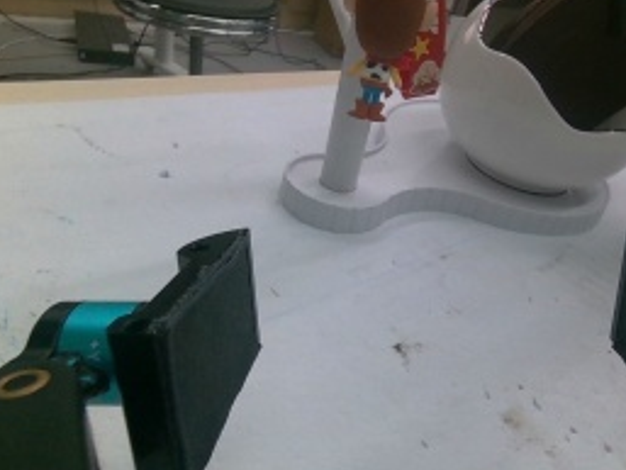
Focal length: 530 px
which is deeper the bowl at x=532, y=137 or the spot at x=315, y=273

the bowl at x=532, y=137

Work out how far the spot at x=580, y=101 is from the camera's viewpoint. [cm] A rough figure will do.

approx. 29cm

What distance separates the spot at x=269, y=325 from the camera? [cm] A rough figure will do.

approx. 21cm

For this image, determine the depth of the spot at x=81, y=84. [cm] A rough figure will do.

approx. 37cm

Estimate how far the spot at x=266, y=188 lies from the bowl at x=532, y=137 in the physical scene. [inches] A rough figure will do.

approx. 6in

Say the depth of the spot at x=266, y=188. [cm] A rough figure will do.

approx. 30cm

